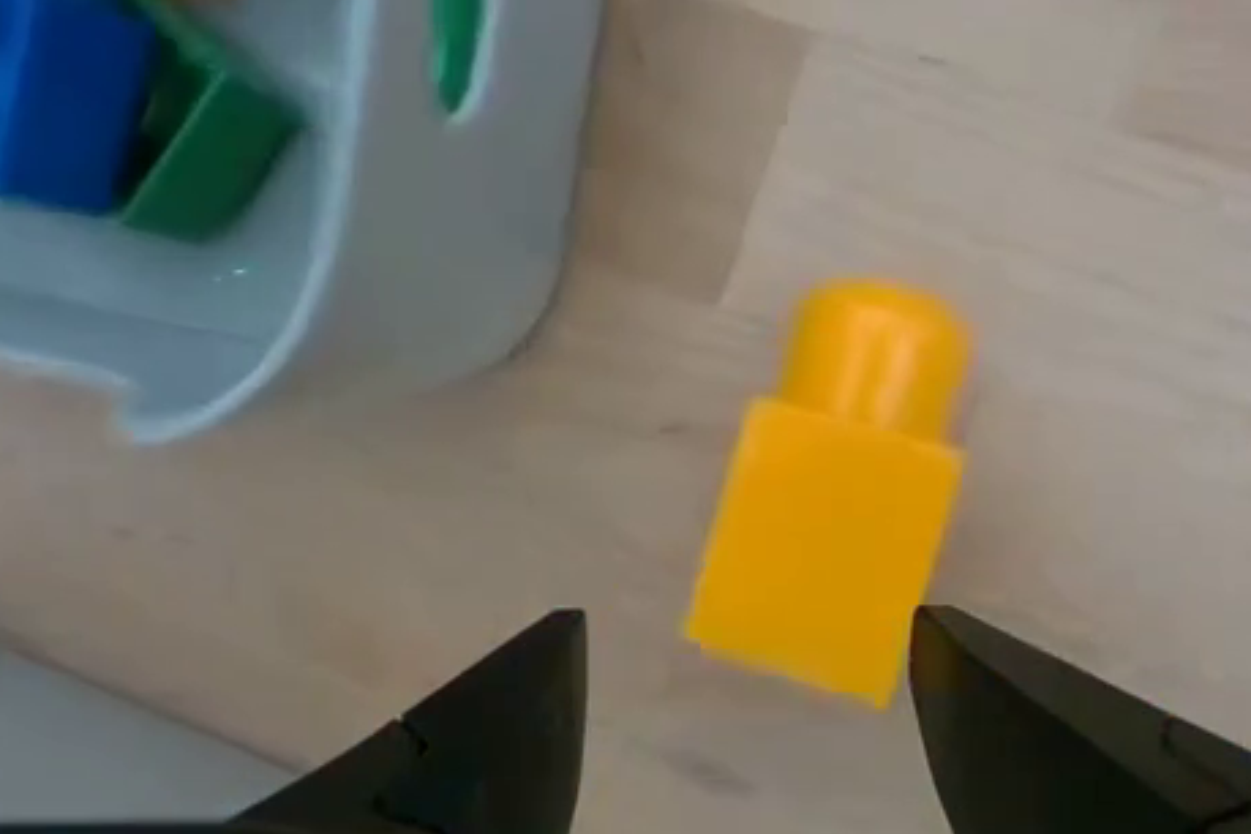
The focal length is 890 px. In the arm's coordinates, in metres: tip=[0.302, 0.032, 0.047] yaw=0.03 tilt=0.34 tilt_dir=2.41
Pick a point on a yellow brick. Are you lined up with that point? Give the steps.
Yellow brick: pixel (835, 505)
Spot straight below the gripper: (769, 602)
Error right in the image ≈ 0.009 m
Error up in the image ≈ 0.015 m
Image right, in the arm's axes = (cos(yaw), sin(yaw)) = (cos(0.03), sin(0.03)) = (1.000, 0.030)
Image up, in the arm's axes = (-sin(yaw), cos(yaw)) = (-0.030, 1.000)
Move = error right * image right + error up * image up = 0.009 * (1.000, 0.030) + 0.015 * (-0.030, 1.000) = (0.009, 0.015) m
Goal = tip + move = (0.302, 0.032) + (0.009, 0.015) = (0.311, 0.047) m
Distance to move = sqrt(0.009^2 + 0.015^2) = 0.017 m
Lined up (within 0.02 m)? 0.017 < 0.02, so yes
